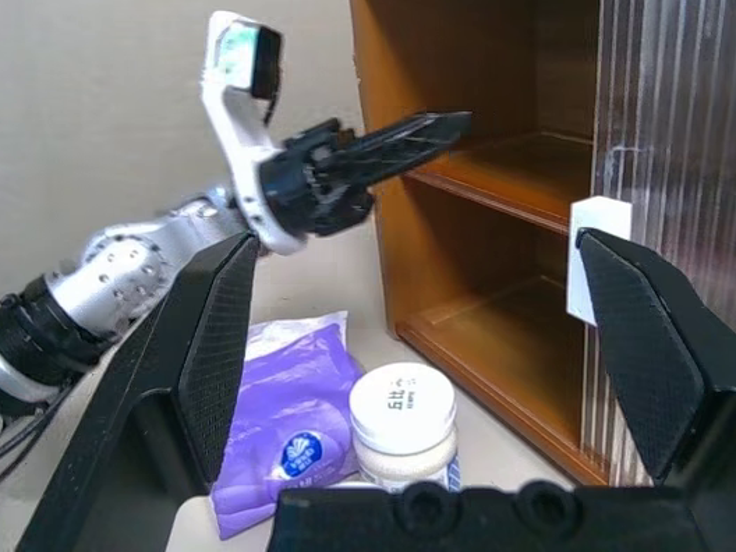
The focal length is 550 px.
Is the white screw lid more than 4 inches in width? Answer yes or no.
No

